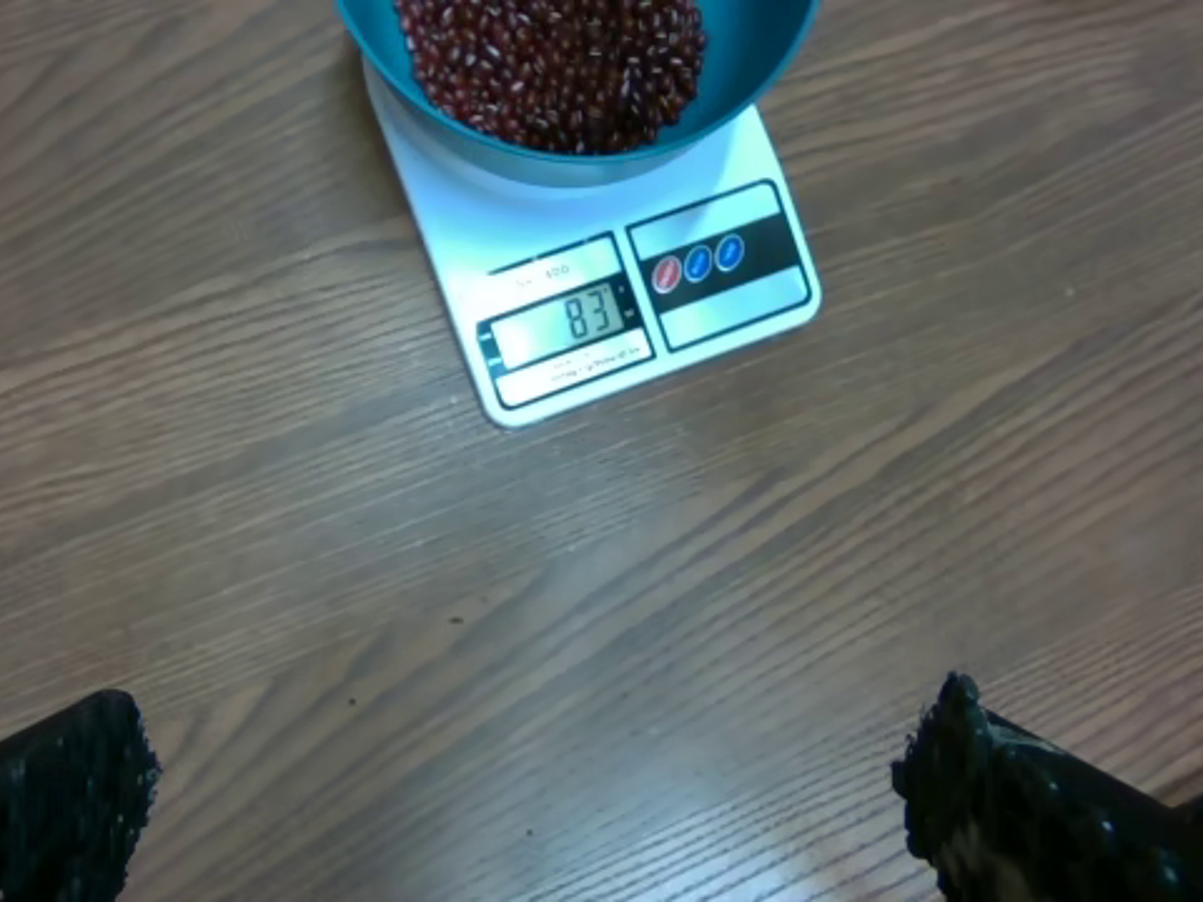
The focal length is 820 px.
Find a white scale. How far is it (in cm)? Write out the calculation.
Pixel: (620, 279)
Endpoints: (428, 252), (766, 131)
Span in pixels = sqrt((766 - 428)^2 + (252 - 131)^2) = 359 px
Actual span ≈ 15.2 cm
Depth = focal length * actual span / span in pixels = 820 * 15.2 / 359 = 34.7 cm
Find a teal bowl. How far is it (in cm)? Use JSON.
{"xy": [770, 46], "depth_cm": 28.0}
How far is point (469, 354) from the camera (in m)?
0.331
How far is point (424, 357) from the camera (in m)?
0.347
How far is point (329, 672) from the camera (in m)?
0.332
